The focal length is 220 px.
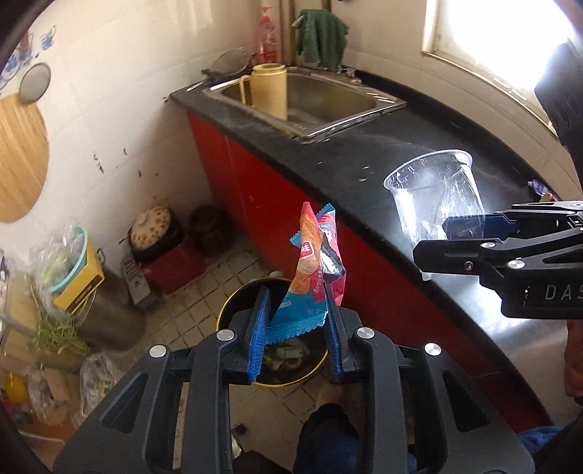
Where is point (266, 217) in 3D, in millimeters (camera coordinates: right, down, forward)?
(-74, -57, 646)

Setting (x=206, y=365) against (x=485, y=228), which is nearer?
(x=206, y=365)

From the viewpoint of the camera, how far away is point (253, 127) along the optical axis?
0.394 meters

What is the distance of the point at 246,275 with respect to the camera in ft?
3.503

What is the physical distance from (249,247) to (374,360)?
1118 mm

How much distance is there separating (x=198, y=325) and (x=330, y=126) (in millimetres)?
961

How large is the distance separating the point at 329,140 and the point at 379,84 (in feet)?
1.442

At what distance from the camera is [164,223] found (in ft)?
2.727

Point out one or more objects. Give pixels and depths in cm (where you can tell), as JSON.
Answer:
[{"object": "snack wrapper", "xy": [315, 263], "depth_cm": 10.8}, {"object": "yellow bin", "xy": [233, 310]}]

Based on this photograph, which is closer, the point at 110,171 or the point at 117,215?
the point at 110,171

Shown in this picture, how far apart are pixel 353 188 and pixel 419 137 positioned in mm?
245

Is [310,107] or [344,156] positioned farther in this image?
[310,107]

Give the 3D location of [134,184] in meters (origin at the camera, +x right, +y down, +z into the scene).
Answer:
(-0.687, -0.229, 0.786)

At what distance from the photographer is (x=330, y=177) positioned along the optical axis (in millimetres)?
302

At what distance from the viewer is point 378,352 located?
6.8cm

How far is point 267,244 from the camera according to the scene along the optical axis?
804 millimetres

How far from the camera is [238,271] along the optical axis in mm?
1084

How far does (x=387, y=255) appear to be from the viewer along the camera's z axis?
0.818ft
